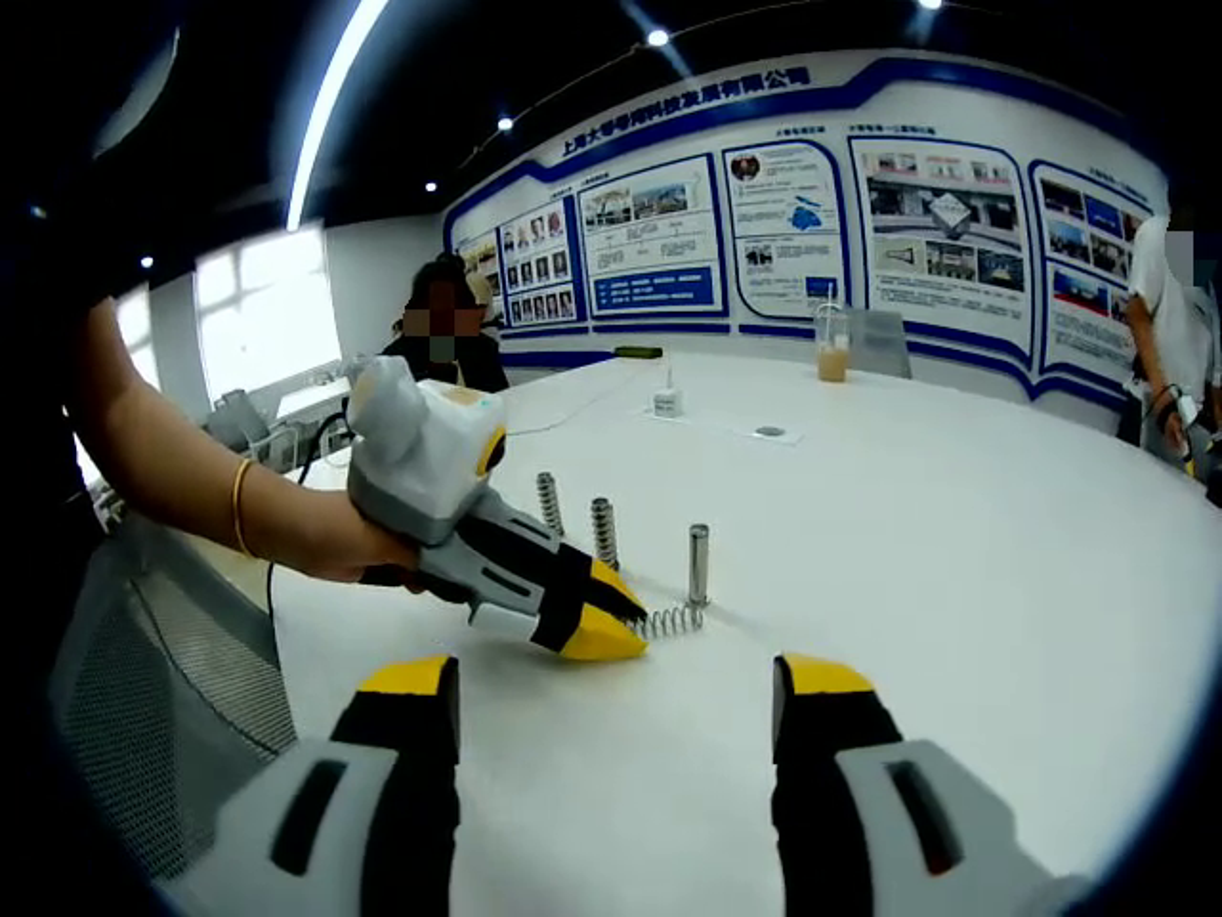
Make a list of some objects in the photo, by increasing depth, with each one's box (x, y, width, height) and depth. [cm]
- metal cylinder: [687, 523, 21, 85], 22.8 cm
- metal cylinder: [592, 497, 29, 72], 27.3 cm
- metal cylinder: [537, 472, 28, 65], 32.2 cm
- white power adapter: [653, 363, 31, 55], 60.5 cm
- gray mesh chair: [846, 309, 67, 69], 141.6 cm

